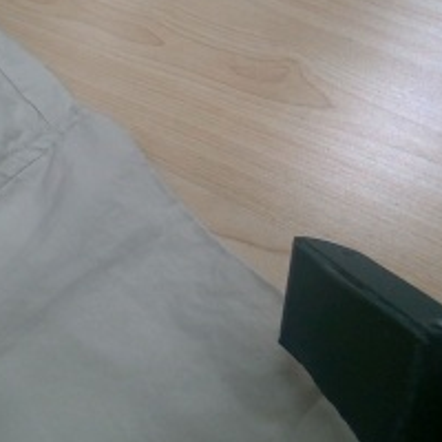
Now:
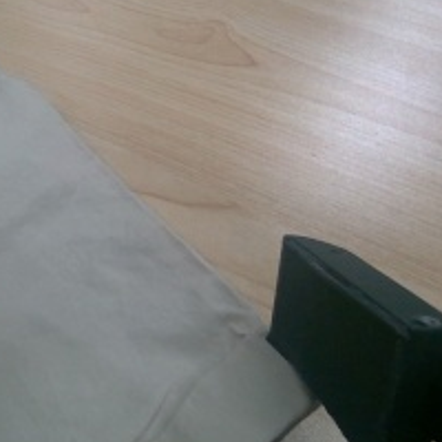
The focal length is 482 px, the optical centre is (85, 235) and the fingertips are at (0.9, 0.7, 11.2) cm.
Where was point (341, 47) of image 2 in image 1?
[406, 87]
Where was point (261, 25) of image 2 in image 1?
[336, 65]
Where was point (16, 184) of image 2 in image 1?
[103, 223]
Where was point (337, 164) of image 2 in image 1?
[402, 207]
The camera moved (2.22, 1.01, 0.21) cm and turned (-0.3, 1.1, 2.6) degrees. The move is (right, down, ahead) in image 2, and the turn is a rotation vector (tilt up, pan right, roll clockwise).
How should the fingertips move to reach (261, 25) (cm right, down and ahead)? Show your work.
Same point in image 1: (336, 65)
Lens distortion: small
Without the rotation = (336, 65) rotated by (0.3, -1.1, -2.6) degrees = (317, 53)
Parallax in x = 317 - 261 = 56 px
Pixels from centre = 317 - 85 = 232 px
Depth = (focal length * move right - pixels from centre * move ahead) / parallax = (482 * 2.22 - 232 * 0.21) / 56 = (1070.04 - 48.72) / 56 = 1021.32 / 56 = 18.2 cm
Right of the camera = (x - centre x) * depth / focal length = (261 - 85) * 18.2 / 482 = 6.6 cm
Down from the camera = (y - centre y) * depth / focal length = (25 - 235) * 18.2 / 482 = -7.9 cm
Offset = (right, down, depth) - fingertips = (6.6, -7.9, 18.2) - (0.9, 0.7, 11.2) = (5.7, -8.6, 7.0) cm
Between the fingers? no
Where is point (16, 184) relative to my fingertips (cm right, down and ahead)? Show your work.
Same point in image 1: (103, 223)
Lens distortion: small
Without the rotation = (103, 223) rotated by (0.3, -1.1, -2.6) degrees = (93, 220)
Parallax in x = 93 - 16 = 77 px
Pixels from centre = 93 - 85 = 8 px
Depth = (focal length * move right - pixels from centre * move ahead) / parallax = (482 * 2.22 - 8 * 0.21) / 77 = (1070.04 - 1.68) / 77 = 1068.36 / 77 = 13.9 cm
Right of the camera = (x - centre x) * depth / focal length = (16 - 85) * 13.9 / 482 = -2.0 cm
Down from the camera = (y - centre y) * depth / focal length = (184 - 235) * 13.9 / 482 = -1.5 cm
Offset = (right, down, depth) - fingertips = (-2.0, -1.5, 13.9) - (0.9, 0.7, 11.2) = (-2.9, -2.2, 2.7) cm
Between the fingers? no
